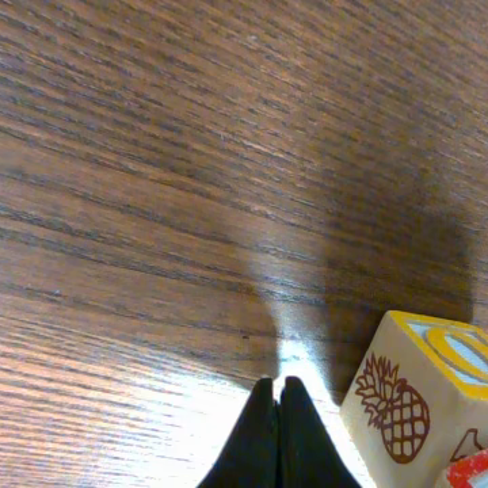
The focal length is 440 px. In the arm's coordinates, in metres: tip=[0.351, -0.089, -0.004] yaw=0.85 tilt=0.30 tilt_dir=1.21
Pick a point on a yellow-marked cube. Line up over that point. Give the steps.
Yellow-marked cube: pixel (446, 395)
Where the gripper would land: (271, 379)
Offset right in the image ≈ 0.027 m
Offset up in the image ≈ 0.010 m (as if seen from straight overhead; perspective puts the point's pixel below the landing spot)
Image right, in the arm's axes = (cos(yaw), sin(yaw)) = (cos(0.85), sin(0.85)) = (0.660, 0.751)
Image up, in the arm's axes = (-sin(yaw), cos(yaw)) = (-0.751, 0.660)
Move = offset right × image right + offset up × image up = 0.027 × (0.660, 0.751) + 0.010 × (-0.751, 0.660) = (0.010, 0.027) m
Goal = tip + move = (0.351, -0.089) + (0.010, 0.027) = (0.361, -0.062) m
Distance to move = √(0.010² + 0.027²) = 0.029 m
Already lined up (within 0.02 m)? 0.029 ≥ 0.02, so no
